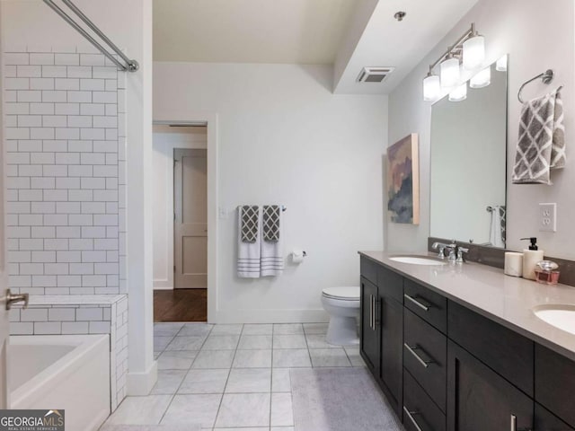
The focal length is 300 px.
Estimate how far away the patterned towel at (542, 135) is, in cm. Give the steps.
Edge pixels: (547, 93), (546, 184)
Actual size ≈ 36.0 cm
Apparent size = √((547 - 546)² + (184 - 93)²) = 91 px
Depth = focal length · actual size / apparent size = 300 · 36.0 / 91 = 118.7 cm
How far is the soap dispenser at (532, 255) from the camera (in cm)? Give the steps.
Edge pixels: (532, 236), (533, 280)
Actual size ≈ 17.8 cm
Apparent size = √((533 - 532)² + (280 - 236)²) = 44 px
Depth = focal length · actual size / apparent size = 300 · 17.8 / 44 = 121.4 cm
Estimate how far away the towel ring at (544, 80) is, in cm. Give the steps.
Edge pixels: (517, 97), (553, 71)
Actual size ≈ 18.5 cm
Apparent size = √((553 - 517)² + (97 - 71)²) = 44 px
Depth = focal length · actual size / apparent size = 300 · 18.5 / 44 = 126.1 cm
